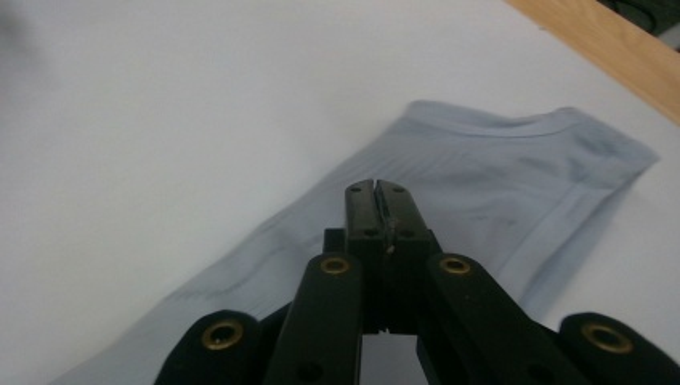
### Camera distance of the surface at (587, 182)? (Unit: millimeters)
~201 millimeters.

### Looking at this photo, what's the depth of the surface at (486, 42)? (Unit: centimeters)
~25 centimeters.

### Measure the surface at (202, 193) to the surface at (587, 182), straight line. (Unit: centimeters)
~22 centimeters.

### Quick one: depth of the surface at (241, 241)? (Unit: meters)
~0.18 meters.

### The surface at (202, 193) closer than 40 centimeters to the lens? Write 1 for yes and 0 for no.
1

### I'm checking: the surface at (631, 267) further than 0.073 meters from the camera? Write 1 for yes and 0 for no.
1

